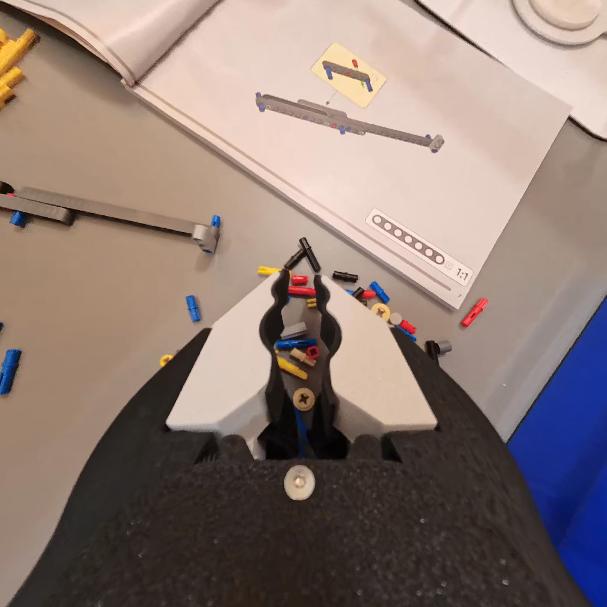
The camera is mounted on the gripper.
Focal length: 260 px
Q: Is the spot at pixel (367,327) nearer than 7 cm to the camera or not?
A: No.
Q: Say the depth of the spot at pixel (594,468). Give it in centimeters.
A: Roughly 11.2 cm.
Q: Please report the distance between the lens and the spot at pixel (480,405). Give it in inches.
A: Roughly 6.4 in.
